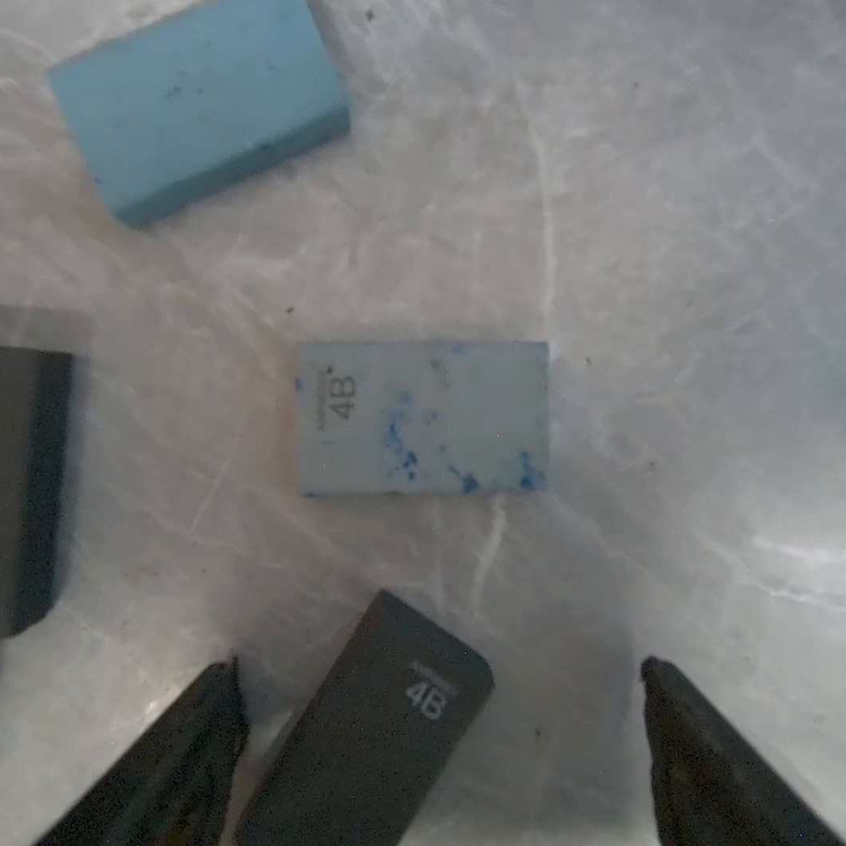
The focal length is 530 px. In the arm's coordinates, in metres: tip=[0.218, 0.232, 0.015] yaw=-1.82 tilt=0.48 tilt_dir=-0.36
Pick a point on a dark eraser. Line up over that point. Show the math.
Dark eraser: at (365, 739)
Going straight down, the gripper lands at: (445, 693)
Gap right in the picture ≈ -0.014 m
Gap up in the picture ≈ -0.006 m
Picture right, in the arm's axes = (cos(yaw), sin(yaw)) = (cos(-1.82), sin(-1.82)) = (-0.247, -0.969)
Picture up, in the arm's axes = (-sin(yaw), cos(yaw)) = (0.969, -0.247)
Move = gap right × picture right + gap up × picture up = -0.014 × (-0.247, -0.969) + (-0.006) × (0.969, -0.247) = (-0.002, 0.015) m
New position = tip + move = (0.218, 0.232) + (-0.002, 0.015) = (0.216, 0.247) m
Length of the move = √((-0.002)² + 0.015²) = 0.015 m
Lined up already (within 0.02 m)? 0.015 < 0.02, so yes
